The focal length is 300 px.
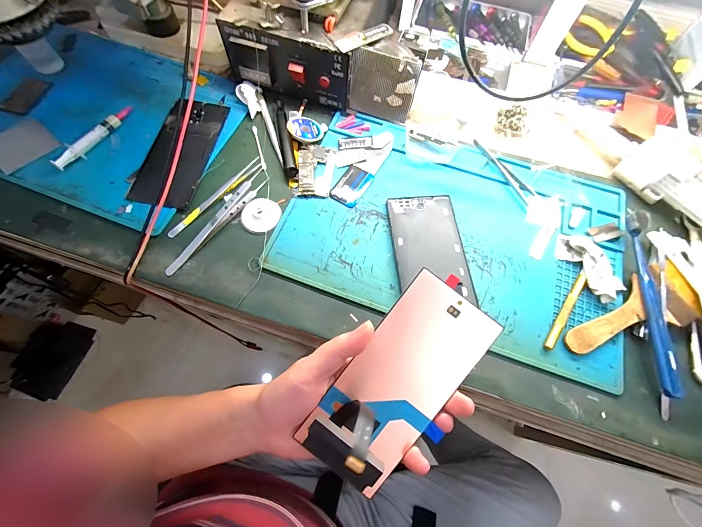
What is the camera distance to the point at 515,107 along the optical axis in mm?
414

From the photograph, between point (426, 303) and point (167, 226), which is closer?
point (426, 303)

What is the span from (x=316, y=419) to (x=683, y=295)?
38.5 centimetres

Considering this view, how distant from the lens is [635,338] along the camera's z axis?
308 millimetres

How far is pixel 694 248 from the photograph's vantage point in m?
0.338

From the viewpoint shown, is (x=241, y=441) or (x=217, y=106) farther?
(x=217, y=106)

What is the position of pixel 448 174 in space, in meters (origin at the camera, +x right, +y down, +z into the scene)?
(0.121, -0.110, 0.378)

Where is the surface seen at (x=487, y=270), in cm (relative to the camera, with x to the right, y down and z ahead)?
(14.9, 0.8, 33.4)

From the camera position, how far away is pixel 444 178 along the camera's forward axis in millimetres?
376

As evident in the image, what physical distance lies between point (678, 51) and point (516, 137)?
0.309m

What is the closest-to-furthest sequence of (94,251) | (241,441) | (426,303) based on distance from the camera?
(426,303)
(241,441)
(94,251)

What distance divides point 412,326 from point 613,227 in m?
0.307

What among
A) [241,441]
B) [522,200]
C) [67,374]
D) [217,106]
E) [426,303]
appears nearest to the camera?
[426,303]

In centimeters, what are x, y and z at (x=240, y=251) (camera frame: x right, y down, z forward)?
(-12.1, -1.3, 33.3)

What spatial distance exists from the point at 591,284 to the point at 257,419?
35.3cm

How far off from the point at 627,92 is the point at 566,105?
97 millimetres

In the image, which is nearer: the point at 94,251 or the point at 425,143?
the point at 94,251

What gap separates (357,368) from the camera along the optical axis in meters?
0.227

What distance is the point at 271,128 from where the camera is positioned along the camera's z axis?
396mm

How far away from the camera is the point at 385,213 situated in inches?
14.02

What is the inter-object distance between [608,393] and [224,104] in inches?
21.78

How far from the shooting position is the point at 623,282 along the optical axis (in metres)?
0.332

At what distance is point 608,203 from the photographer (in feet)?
1.214
